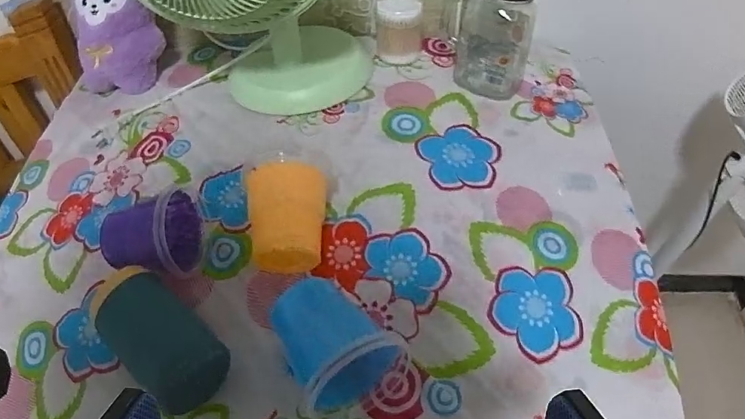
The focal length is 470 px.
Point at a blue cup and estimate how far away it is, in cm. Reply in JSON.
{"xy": [336, 349], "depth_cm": 26.9}
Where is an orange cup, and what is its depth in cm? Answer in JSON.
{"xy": [286, 189], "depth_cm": 34.9}
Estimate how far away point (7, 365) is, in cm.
12.4
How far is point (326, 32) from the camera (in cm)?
54.6
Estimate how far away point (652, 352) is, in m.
0.32
